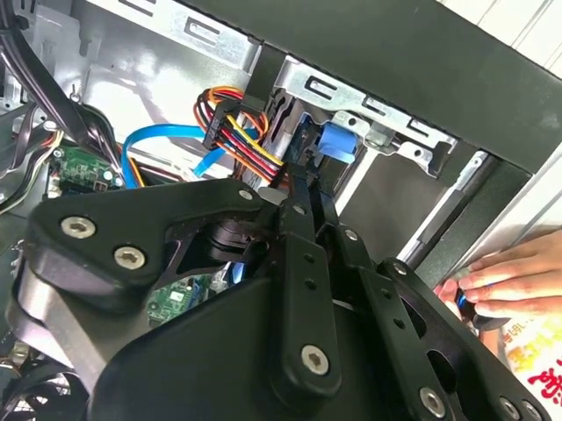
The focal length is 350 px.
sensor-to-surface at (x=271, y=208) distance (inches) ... 4.7
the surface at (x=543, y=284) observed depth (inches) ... 13.6
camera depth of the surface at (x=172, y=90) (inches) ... 11.4
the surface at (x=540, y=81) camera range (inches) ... 5.3
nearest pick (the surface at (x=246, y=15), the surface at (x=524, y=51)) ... surface at (x=246, y=15)
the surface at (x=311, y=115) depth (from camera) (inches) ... 6.2
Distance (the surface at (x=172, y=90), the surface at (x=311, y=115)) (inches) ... 7.0
